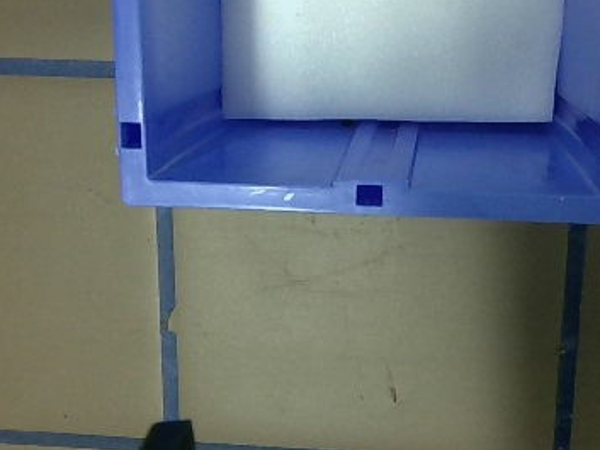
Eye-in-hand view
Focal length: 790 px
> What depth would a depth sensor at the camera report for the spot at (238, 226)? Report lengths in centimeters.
43.8
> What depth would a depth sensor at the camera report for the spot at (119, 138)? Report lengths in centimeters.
30.1
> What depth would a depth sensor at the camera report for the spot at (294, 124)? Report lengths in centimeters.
39.1
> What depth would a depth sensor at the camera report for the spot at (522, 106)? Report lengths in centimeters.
36.2
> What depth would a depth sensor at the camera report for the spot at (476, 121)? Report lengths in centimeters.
36.9
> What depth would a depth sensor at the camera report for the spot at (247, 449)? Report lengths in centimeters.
47.9
